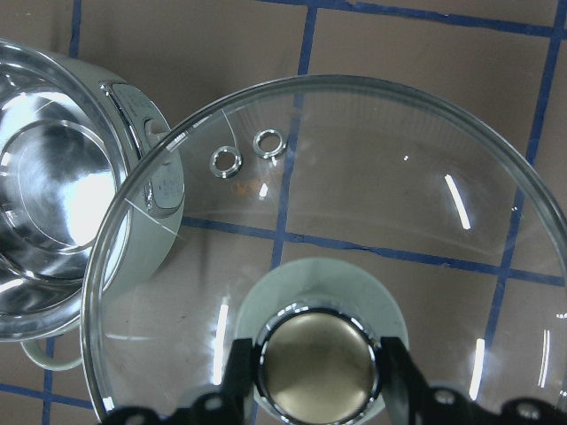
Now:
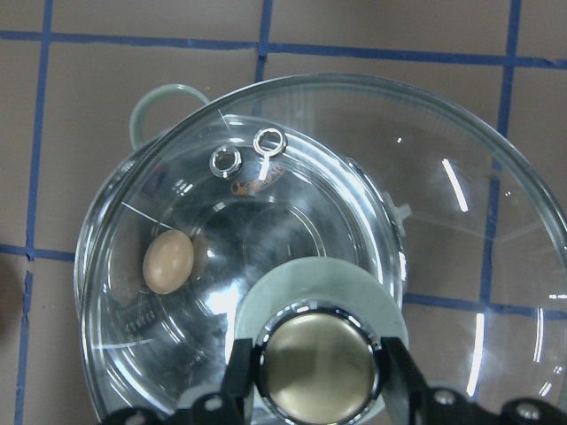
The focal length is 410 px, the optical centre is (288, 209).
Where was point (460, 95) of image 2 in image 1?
[264, 33]
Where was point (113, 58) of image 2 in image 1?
out of view
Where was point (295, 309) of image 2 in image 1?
moved
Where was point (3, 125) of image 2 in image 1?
out of view
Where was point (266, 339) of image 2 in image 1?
moved
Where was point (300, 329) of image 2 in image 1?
moved
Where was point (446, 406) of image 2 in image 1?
on the gripper
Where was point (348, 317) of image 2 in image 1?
moved
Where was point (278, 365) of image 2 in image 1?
moved
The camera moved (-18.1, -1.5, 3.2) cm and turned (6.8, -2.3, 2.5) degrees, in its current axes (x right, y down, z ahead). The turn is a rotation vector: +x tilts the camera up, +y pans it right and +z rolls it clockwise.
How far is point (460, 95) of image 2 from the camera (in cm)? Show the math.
Same point in image 1: (264, 33)
Lens distortion: small
Corrected for the turn = (264, 33) rotated by (-6.8, 2.3, -2.5) degrees = (275, 89)
Parallax in x = 275 - 460 = -185 px
Pixels from centre = 275 - 288 = -13 px
Depth = (focal length · move right - pixels from centre · move ahead) / parallax = (410 · (-18.1) - (-13) · 3.2) / (-185) = (-7421 - (-41.6)) / (-185) = -7379.4 / (-185) = 39.9 cm
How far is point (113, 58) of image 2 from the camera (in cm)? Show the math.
Same point in image 1: out of view, so can't triangulate
Depth ≈ 43.9 cm
